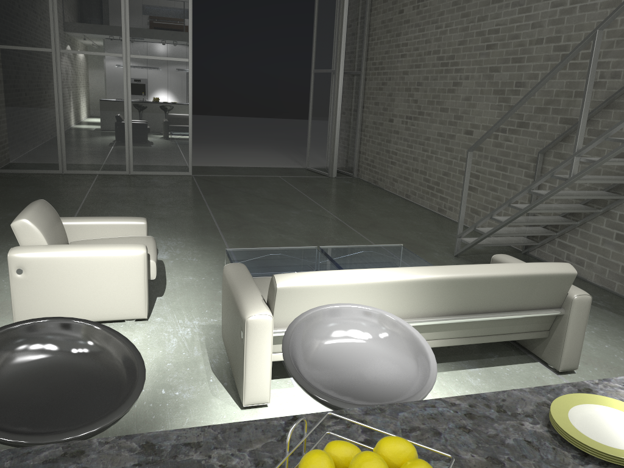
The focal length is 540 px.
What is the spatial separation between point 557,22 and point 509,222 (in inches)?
88.2

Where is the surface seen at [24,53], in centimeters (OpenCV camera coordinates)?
(-461, -289, 865)

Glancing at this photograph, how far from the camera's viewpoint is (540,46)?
574cm

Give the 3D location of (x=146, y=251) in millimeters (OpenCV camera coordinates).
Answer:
(-1101, 120, 3597)

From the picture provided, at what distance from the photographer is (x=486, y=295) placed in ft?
9.98

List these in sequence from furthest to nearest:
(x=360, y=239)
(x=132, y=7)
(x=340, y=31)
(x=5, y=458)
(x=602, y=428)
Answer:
(x=340, y=31) → (x=132, y=7) → (x=360, y=239) → (x=602, y=428) → (x=5, y=458)

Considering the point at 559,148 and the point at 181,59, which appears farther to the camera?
the point at 181,59

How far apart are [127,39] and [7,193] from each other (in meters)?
3.29

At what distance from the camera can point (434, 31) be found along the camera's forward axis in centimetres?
785

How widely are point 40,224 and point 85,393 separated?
2521 mm

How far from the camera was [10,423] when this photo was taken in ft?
4.13

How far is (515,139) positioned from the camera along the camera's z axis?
6.16 metres

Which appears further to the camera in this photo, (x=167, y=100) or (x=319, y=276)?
(x=167, y=100)

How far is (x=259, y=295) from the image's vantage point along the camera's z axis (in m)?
2.85

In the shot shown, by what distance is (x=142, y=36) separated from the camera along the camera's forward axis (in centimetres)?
907

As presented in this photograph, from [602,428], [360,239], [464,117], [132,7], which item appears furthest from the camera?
[132,7]

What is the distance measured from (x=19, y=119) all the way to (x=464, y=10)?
23.3 ft

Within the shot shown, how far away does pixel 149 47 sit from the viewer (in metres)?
9.14

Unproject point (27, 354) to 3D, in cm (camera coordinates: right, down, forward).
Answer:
(-78, 33, 148)

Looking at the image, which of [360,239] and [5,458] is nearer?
[5,458]

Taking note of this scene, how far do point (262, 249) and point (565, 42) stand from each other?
366 centimetres

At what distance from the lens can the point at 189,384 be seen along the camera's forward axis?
2.98m

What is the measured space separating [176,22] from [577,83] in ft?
21.7
